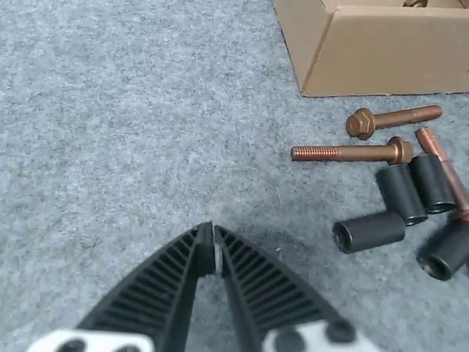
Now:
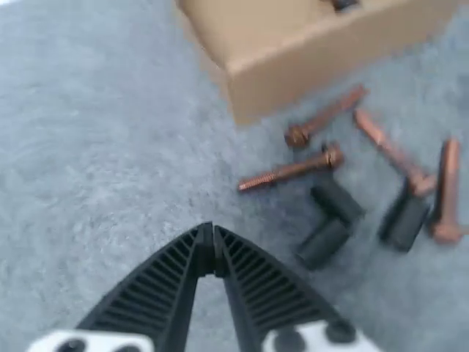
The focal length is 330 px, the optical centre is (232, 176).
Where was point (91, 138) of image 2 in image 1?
[140, 45]
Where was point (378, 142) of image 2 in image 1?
[441, 160]
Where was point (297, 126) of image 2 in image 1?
[369, 111]
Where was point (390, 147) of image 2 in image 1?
[452, 168]
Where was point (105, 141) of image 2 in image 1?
[155, 53]
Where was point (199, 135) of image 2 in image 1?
[256, 86]
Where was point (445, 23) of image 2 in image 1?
out of view
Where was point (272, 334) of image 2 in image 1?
on the gripper
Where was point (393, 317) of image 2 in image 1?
[420, 342]
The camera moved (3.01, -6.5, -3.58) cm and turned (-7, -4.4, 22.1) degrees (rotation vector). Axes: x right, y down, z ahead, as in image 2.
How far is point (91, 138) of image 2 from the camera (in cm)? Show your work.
Same point in image 1: (140, 45)
Lens distortion: small
Corrected for the turn = (140, 45) rotated by (7, 4.4, -22.1) degrees = (111, 42)
Parallax in y = 42 − 138 = -96 px
Pixels from centre = 42 − 176 = -134 px
Depth = (focal length × move down − pixels from centre × move ahead) / parallax = (330 × (-6.5) − (-134) × (-3.58)) / (-96) = (-2145 − 479.72) / (-96) = -2624.72 / (-96) = 27.3 cm
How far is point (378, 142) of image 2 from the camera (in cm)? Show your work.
Same point in image 1: (441, 160)
Lens distortion: small
Corrected for the turn = (441, 160) rotated by (7, 4.4, -22.1) degrees = (453, 28)
Parallax in y = 28 − 142 = -114 px
Pixels from centre = 28 − 176 = -148 px
Depth = (focal length × move down − pixels from centre × move ahead) / parallax = (330 × (-6.5) − (-148) × (-3.58)) / (-114) = (-2145 − 529.84) / (-114) = -2674.84 / (-114) = 23.5 cm
